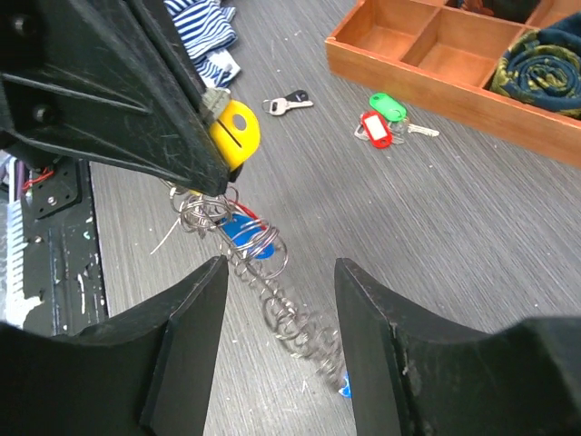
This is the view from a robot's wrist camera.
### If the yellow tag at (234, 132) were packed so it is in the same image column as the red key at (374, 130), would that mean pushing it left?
No.

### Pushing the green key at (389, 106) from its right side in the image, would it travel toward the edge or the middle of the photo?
The middle.

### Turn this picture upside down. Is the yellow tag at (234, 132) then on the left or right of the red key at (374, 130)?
Right.

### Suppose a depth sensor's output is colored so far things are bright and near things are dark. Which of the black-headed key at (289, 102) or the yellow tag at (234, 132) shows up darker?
The yellow tag.

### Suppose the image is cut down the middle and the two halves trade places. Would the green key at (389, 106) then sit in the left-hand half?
Yes.

